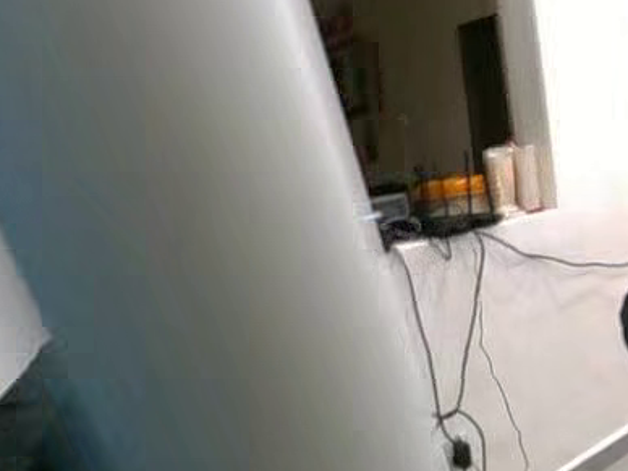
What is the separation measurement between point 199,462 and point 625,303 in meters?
0.074

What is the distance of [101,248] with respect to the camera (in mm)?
57

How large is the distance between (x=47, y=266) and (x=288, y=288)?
0.021 m

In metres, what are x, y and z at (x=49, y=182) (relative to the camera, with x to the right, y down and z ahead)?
(-0.022, -0.004, 0.056)

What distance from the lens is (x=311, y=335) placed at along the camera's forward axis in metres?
0.059

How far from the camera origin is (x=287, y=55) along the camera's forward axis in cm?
6.1

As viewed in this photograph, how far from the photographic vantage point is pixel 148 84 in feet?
0.178

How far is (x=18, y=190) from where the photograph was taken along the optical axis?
0.189 ft

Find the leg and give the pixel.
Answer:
[161, 266]

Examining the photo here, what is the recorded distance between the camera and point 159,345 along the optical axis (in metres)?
0.058

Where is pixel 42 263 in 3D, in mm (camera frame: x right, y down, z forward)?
(-24, 2, 59)

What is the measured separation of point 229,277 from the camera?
0.057 metres

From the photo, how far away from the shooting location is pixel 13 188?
2.27 inches

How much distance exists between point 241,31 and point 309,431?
36mm
